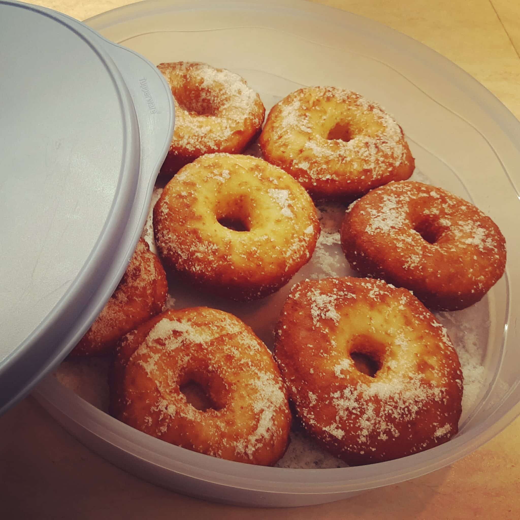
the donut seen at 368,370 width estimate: 9 centimetres
